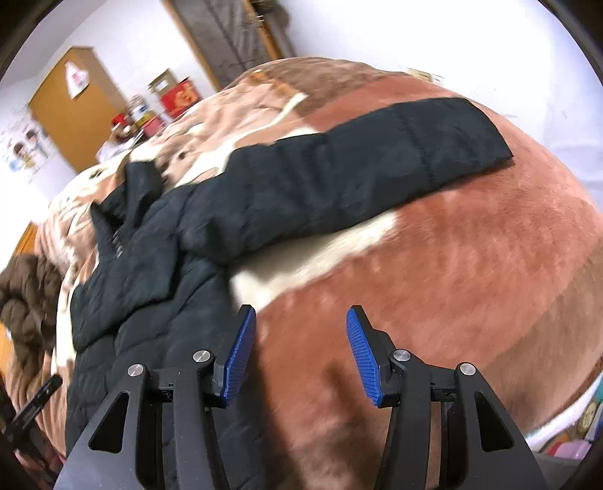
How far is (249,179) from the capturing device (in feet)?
0.76

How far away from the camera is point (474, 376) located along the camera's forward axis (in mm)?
54

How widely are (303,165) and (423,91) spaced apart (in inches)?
9.71

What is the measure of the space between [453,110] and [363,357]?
269 millimetres

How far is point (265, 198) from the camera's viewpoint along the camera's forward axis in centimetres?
21.6

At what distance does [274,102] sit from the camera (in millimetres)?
501

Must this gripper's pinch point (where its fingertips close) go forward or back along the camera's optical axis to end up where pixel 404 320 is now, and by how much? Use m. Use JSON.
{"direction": "forward", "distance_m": 0.031}

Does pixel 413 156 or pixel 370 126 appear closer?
pixel 413 156

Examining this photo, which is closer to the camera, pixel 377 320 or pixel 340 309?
pixel 377 320

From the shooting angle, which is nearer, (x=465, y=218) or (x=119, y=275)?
(x=465, y=218)

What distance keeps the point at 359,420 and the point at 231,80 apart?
126.68 inches

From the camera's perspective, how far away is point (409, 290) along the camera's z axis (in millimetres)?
171

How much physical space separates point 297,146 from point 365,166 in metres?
0.08

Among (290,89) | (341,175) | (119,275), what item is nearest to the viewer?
(341,175)

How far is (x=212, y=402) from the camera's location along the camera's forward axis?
6.0cm

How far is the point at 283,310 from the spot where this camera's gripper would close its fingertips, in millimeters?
100

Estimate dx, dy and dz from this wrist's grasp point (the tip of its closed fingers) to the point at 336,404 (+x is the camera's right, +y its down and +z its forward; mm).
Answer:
(26, 78, 17)

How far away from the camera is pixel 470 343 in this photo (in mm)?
125

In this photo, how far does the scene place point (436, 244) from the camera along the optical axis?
0.572 ft

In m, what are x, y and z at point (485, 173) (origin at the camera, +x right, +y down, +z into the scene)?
(0.185, -0.080, 0.167)

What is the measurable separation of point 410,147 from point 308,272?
16.5cm

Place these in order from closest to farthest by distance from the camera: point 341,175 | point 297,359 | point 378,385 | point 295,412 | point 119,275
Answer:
point 378,385, point 295,412, point 297,359, point 341,175, point 119,275

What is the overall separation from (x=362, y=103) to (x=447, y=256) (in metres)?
0.26

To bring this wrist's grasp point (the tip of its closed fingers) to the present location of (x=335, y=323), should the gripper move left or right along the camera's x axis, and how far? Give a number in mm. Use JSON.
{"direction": "right", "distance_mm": 29}

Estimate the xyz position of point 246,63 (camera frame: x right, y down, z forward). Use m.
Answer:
(-0.672, -2.376, 2.123)

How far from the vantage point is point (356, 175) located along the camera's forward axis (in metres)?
0.22

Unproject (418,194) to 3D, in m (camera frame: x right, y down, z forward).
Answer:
(0.113, -0.056, 0.197)
